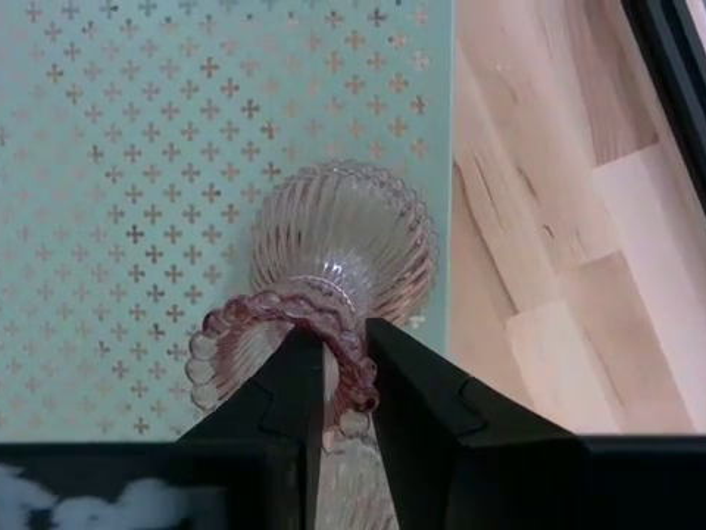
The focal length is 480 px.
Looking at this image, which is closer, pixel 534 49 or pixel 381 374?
pixel 381 374

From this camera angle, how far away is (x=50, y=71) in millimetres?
181

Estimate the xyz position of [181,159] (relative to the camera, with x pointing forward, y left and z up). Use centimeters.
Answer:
(18.4, 6.7, 4.1)

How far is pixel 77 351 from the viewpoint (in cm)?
19.0

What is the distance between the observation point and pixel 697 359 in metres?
0.326

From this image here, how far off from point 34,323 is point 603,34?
1.151ft

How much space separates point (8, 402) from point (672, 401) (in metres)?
0.380

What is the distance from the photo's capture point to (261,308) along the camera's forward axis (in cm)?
9.7

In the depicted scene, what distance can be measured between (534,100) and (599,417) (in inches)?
8.24

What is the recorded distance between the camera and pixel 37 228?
0.608ft

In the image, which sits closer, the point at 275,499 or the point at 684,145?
the point at 275,499

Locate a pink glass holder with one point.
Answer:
(240, 351)

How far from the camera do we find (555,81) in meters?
0.310

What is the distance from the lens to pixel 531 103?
311 millimetres

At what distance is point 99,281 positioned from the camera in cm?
18.7

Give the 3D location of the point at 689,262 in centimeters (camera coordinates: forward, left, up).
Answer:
(32.1, -21.0, 0.1)

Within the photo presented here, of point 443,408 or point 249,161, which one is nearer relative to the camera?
point 443,408

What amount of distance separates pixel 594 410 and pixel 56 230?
0.332m
